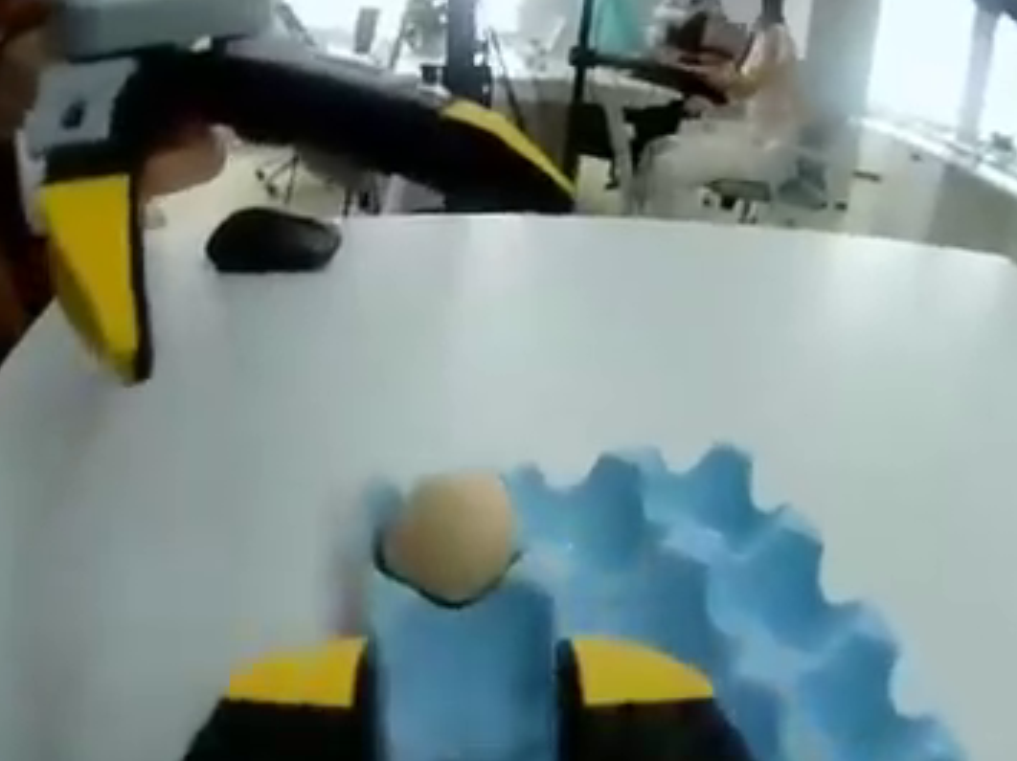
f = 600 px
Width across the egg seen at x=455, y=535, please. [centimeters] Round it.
4 centimeters
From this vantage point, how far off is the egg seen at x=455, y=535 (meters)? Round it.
0.16 meters
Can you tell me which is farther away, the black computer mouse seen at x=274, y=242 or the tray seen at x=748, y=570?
the black computer mouse
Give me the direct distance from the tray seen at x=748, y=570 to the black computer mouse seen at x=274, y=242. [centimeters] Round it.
35 centimeters
